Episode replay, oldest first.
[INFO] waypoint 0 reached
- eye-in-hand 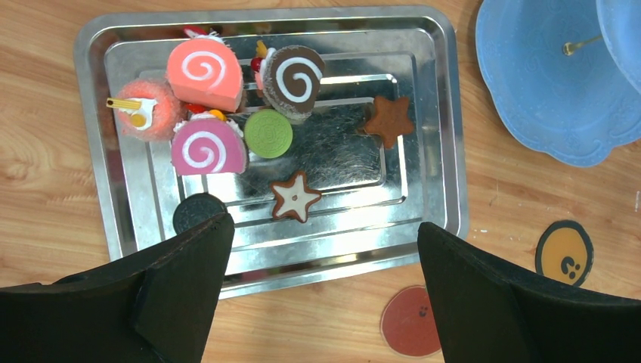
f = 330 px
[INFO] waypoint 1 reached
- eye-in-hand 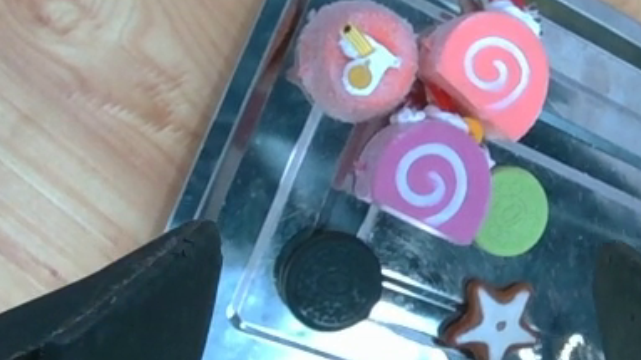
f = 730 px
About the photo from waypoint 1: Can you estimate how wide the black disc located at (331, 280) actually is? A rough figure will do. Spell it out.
two inches

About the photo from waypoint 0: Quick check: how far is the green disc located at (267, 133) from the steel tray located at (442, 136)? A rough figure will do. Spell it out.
seven inches

